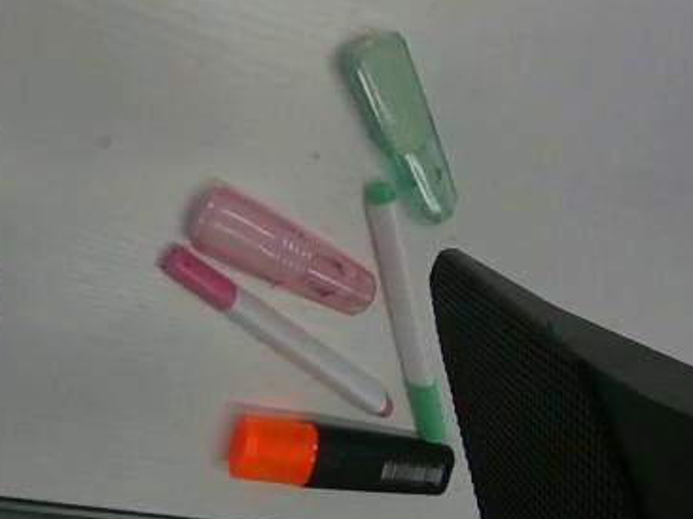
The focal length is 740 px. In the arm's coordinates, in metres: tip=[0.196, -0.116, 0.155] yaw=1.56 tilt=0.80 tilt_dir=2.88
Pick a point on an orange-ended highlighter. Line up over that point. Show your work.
Orange-ended highlighter: at (273, 449)
Going straight down, the gripper lands at: (123, 223)
Offset right in the image ≈ 0.059 m
Offset up in the image ≈ -0.093 m
Image right, in the arm's axes = (cos(yaw), sin(yaw)) = (cos(1.56), sin(1.56)) = (0.011, 1.000)
Image up, in the arm's axes = (-sin(yaw), cos(yaw)) = (-1.000, 0.011)
Move = offset right * image right + offset up * image up = 0.059 * (0.011, 1.000) + (-0.093) * (-1.000, 0.011) = (0.094, 0.058) m
Goal = tip + move = (0.196, -0.116) + (0.094, 0.058) = (0.290, -0.058) m
Length of the move = sqrt(0.094^2 + 0.058^2) = 0.110 m
Lined up to begin with (within 0.02 m)? 0.110 >= 0.02, so no
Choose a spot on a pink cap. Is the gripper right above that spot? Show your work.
Pink cap: at (235, 228)
Going straight down, the gripper lands at: (123, 223)
Offset right in the image ≈ 0.042 m
Offset up in the image ≈ -0.003 m
Image right, in the arm's axes = (cos(yaw), sin(yaw)) = (cos(1.56), sin(1.56)) = (0.011, 1.000)
Image up, in the arm's axes = (-sin(yaw), cos(yaw)) = (-1.000, 0.011)
Move = offset right * image right + offset up * image up = 0.042 * (0.011, 1.000) + (-0.003) * (-1.000, 0.011) = (0.003, 0.042) m
Goal = tip + move = (0.196, -0.116) + (0.003, 0.042) = (0.199, -0.074) m
Length of the move = sqrt(0.003^2 + 0.042^2) = 0.042 m
Lined up (within 0.02 m)? 0.042 >= 0.02, so no
